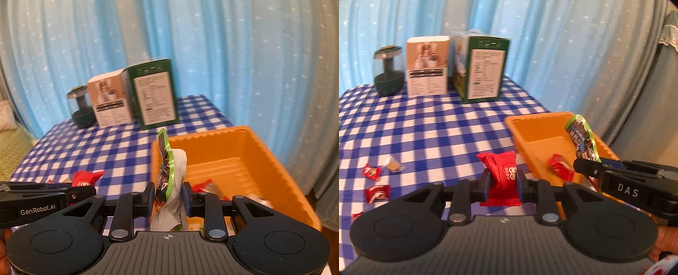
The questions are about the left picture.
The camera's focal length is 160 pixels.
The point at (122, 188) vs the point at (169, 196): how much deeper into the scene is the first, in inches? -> 8.0
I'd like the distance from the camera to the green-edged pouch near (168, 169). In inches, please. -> 5.4
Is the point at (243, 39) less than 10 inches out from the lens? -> no
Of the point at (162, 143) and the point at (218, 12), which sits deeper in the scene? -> point at (218, 12)
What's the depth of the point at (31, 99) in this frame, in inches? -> 38.0
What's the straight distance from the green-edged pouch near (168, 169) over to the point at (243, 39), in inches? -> 28.5
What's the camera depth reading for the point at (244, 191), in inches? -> 10.8
